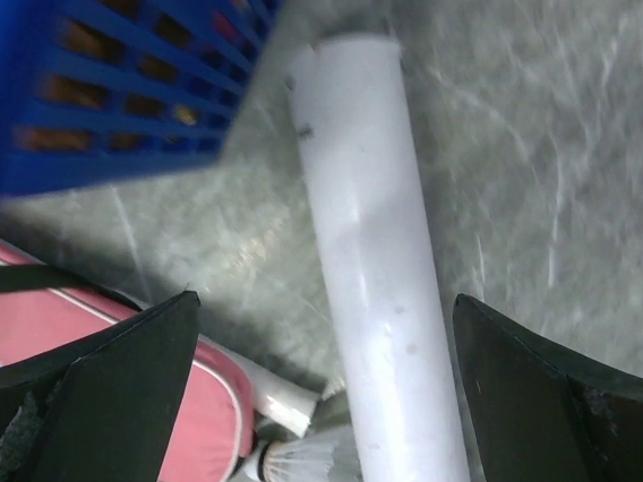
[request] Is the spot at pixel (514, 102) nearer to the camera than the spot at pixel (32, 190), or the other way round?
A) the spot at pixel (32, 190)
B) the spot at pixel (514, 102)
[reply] A
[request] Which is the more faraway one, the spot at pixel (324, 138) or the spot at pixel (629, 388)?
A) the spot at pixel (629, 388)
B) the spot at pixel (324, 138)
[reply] B
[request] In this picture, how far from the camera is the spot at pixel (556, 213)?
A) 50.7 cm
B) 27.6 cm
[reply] B
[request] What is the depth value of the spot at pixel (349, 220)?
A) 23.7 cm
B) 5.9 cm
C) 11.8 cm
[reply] A
